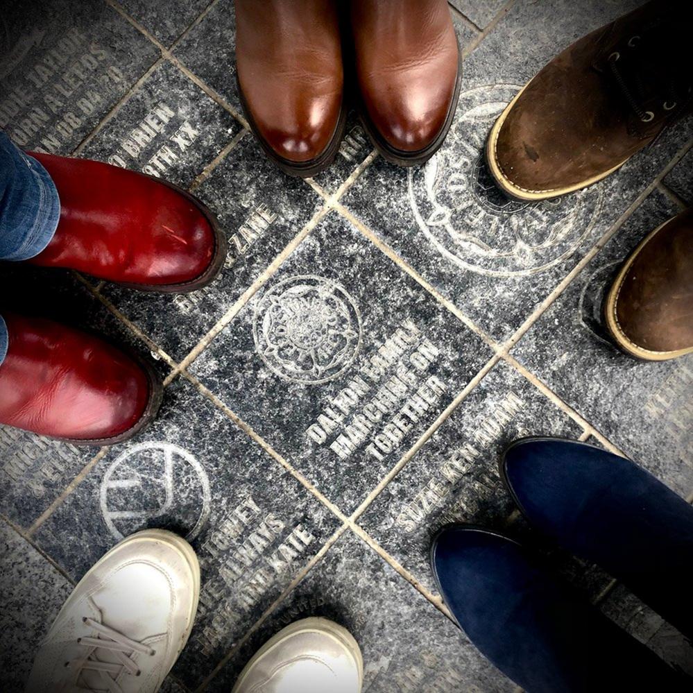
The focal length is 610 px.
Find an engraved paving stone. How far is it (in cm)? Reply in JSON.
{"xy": [340, 361], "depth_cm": 57.7}
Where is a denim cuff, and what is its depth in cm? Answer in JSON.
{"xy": [43, 213], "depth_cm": 47.7}
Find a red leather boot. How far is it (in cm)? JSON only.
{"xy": [131, 229], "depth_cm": 51.6}
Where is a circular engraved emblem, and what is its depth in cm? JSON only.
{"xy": [485, 208], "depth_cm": 57.9}
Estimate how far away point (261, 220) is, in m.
0.581
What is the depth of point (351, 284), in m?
0.578
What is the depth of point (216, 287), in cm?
57.9
